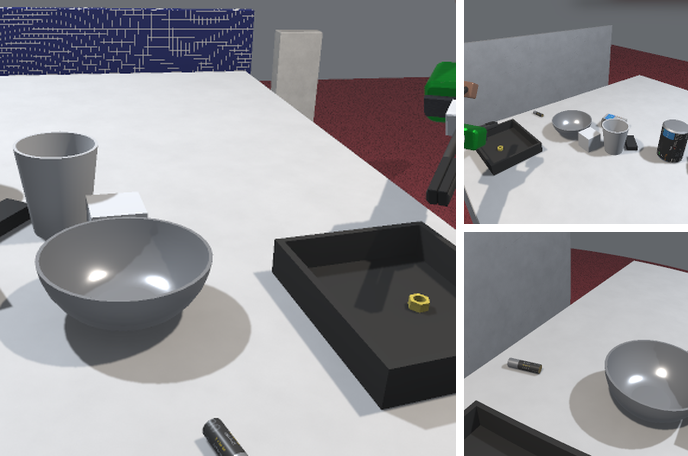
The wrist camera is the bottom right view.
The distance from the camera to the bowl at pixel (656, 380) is 15.6 in.
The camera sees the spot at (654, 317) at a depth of 23.2 in.
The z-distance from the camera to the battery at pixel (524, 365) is 15.7 in.
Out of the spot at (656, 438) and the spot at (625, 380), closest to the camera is the spot at (656, 438).
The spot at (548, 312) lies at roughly 42.4 in from the camera.
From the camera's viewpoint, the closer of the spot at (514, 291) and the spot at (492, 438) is the spot at (492, 438).
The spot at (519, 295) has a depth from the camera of 34.6 in.
